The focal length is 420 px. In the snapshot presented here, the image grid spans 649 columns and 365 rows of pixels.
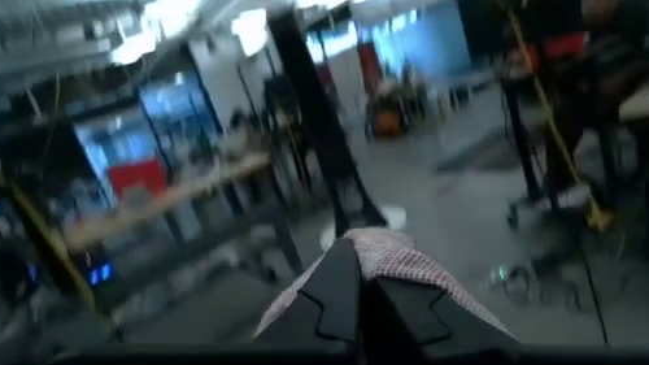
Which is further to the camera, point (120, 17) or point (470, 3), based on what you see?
point (120, 17)

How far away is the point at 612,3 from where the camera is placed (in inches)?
77.73

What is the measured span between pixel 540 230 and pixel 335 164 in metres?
1.459

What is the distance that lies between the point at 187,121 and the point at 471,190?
9.192 feet

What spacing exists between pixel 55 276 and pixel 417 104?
399.2cm

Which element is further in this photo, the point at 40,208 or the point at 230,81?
the point at 230,81

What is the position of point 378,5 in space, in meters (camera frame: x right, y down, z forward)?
(0.555, -1.824, 4.341)

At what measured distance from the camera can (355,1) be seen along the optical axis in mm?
4356

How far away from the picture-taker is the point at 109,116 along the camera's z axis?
13.336 ft

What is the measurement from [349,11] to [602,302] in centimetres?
360.8

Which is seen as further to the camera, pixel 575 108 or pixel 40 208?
pixel 575 108

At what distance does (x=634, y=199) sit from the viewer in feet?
7.627

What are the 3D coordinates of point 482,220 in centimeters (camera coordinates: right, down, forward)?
(103.6, 24.9, 276.8)

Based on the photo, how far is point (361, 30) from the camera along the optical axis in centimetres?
441.9

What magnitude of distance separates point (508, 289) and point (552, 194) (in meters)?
0.727

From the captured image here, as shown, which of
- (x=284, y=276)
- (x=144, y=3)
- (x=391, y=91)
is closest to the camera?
(x=284, y=276)

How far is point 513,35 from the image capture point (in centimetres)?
205.1

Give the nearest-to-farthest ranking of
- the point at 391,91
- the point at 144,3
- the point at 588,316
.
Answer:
the point at 588,316, the point at 144,3, the point at 391,91

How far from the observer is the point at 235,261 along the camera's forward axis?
9.007ft

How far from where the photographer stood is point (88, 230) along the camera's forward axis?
203.0 cm

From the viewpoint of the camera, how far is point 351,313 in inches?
2.62

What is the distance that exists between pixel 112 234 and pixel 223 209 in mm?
816

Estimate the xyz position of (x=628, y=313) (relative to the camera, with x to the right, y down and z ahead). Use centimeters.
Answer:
(118.6, 51.2, 163.4)
